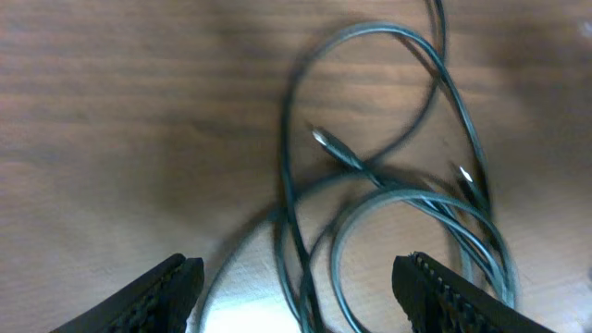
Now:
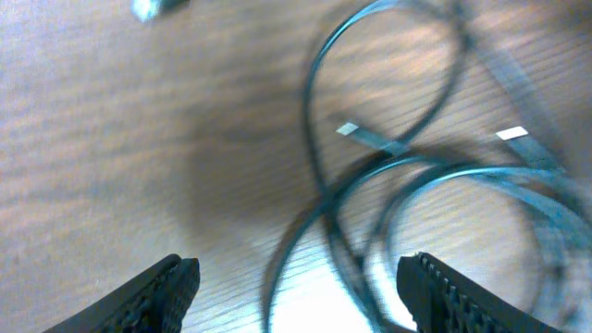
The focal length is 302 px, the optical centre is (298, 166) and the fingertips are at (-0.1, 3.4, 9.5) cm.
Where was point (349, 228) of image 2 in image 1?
[303, 228]
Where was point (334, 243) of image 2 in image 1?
[285, 240]
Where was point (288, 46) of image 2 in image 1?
[277, 51]
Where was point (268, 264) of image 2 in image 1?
[217, 252]
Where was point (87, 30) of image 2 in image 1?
out of view
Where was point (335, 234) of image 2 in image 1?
[288, 231]
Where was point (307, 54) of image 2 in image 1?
[295, 62]
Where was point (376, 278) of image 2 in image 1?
[319, 276]
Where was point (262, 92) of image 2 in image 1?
[244, 91]
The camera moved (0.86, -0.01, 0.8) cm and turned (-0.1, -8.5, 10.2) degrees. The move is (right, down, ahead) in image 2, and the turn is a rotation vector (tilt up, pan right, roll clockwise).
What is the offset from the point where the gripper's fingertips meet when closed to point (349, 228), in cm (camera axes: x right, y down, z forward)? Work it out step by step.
Same point in image 1: (303, 228)
Lens distortion: small, but there's too little parallax to triangulate reliably
Depth ≈ 16.3 cm
Right of the camera = (x - centre x) * depth / focal length = (349 - 298) * 16.3 / 302 = 2.8 cm
Down from the camera = (y - centre y) * depth / focal length = (228 - 166) * 16.3 / 302 = 3.3 cm
From the fingertips = (right, down, depth) - fingertips = (2.8, 3.3, 16.3) - (-0.1, 3.4, 9.5) = (2.9, -0.1, 6.8) cm
If I closed now, would that point be between the fingertips? no
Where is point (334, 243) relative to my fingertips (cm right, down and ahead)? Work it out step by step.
Same point in image 1: (285, 240)
Lens distortion: small
With the camera's turn undone = (285, 240) rotated by (0.1, 8.5, -10.2) degrees = (343, 237)
Shift in x = 343 - 334 = 9 px, too small to triangulate
Depth ≈ 16.2 cm
Right of the camera = (x - centre x) * depth / focal length = (334 - 298) * 16.2 / 302 = 1.9 cm
Down from the camera = (y - centre y) * depth / focal length = (243 - 166) * 16.2 / 302 = 4.1 cm
From the fingertips = (right, down, depth) - fingertips = (1.9, 4.1, 16.2) - (-0.1, 3.4, 9.5) = (2.0, 0.7, 6.7) cm
If I closed now, would that point be between the fingertips? no
